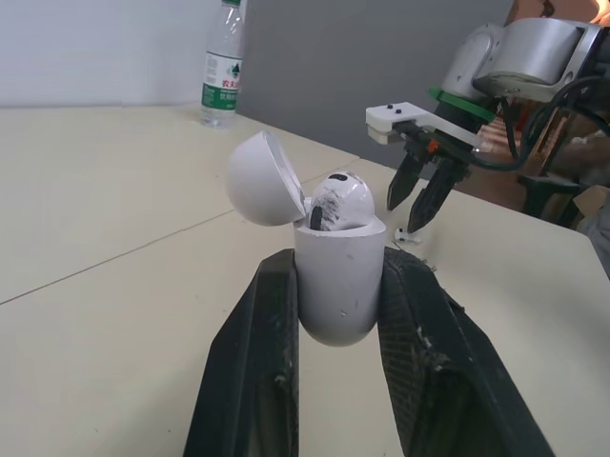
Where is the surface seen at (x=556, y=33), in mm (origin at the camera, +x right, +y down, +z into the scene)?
(189, -148, 280)

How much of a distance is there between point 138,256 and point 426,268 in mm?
254

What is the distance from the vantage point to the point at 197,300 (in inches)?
9.95

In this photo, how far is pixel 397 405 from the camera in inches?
2.83

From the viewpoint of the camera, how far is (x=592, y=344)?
31.4 centimetres

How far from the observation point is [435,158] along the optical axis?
1.175 ft

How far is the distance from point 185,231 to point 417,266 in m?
0.280

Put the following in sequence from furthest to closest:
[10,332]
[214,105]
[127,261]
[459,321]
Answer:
[214,105] > [127,261] > [10,332] > [459,321]

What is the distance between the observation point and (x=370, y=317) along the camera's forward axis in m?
0.082

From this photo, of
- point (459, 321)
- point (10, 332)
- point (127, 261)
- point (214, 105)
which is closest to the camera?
point (459, 321)

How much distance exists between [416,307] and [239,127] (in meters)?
0.705

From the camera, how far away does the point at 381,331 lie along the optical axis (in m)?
0.082

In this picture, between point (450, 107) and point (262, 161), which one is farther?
point (450, 107)

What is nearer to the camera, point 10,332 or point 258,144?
point 258,144

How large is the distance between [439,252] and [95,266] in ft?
1.062

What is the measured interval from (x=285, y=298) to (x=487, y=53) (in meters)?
0.340

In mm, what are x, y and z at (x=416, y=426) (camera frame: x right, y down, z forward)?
(19, 35, 65)

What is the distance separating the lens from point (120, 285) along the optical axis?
250 mm

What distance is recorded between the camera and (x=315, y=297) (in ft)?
0.264

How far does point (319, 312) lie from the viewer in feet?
0.265

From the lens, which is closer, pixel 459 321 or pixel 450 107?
pixel 459 321

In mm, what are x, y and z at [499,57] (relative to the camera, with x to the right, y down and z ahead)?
(160, -141, 306)

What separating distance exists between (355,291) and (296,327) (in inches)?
0.60
